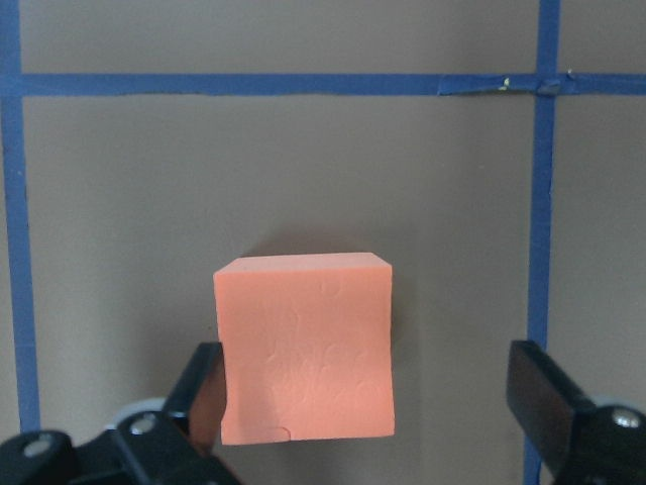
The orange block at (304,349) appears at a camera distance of 16.0 cm.
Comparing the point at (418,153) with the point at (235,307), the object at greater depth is the point at (418,153).
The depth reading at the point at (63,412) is 22.0 cm.
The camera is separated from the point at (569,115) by 21.8 cm.
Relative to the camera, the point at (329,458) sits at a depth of 22.6 cm.
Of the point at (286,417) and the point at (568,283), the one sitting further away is the point at (568,283).
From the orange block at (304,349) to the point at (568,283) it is 13.8 cm.
